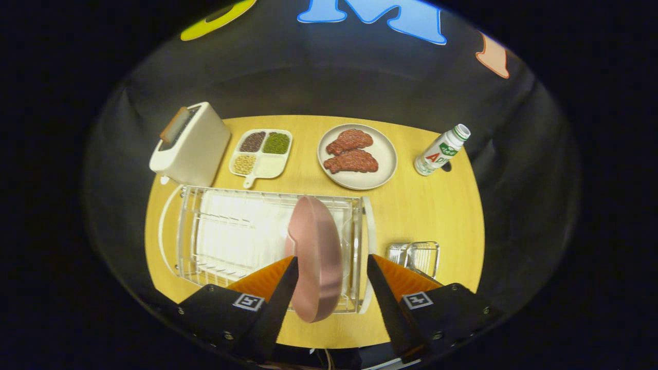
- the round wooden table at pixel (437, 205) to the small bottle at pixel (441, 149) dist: 175 mm
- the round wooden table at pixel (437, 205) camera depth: 390 mm
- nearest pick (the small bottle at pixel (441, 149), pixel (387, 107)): the small bottle at pixel (441, 149)
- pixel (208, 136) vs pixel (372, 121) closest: pixel (208, 136)
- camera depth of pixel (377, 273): 112 mm
